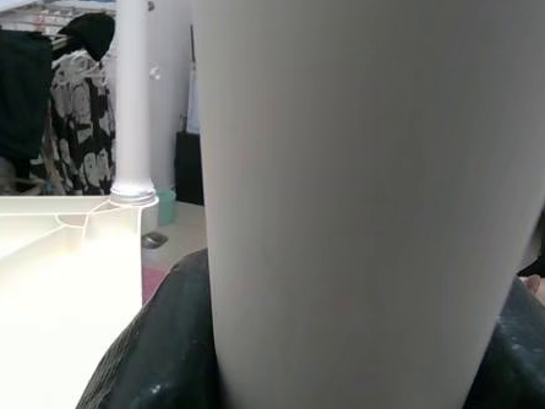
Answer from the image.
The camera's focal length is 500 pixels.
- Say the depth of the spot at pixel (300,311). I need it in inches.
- ~2.1in
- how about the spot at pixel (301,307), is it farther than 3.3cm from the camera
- Yep
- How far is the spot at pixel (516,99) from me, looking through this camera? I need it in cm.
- ~4.6cm
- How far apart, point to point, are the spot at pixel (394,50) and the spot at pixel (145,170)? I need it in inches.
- ~21.6in
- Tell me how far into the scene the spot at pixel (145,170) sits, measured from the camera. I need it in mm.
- ~567mm
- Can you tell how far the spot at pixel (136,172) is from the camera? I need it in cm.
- ~56.0cm
